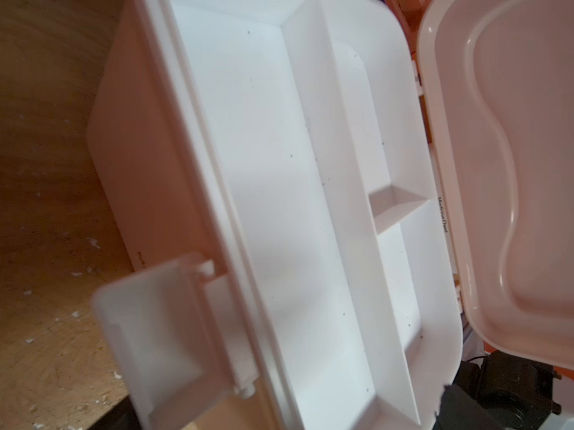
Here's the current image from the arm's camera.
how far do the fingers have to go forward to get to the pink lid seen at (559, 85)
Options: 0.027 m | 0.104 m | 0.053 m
0.104 m
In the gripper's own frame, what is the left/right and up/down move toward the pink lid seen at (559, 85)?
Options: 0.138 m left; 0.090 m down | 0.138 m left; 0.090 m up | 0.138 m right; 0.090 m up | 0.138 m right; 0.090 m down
0.138 m right; 0.090 m up
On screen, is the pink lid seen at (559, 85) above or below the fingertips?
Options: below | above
above
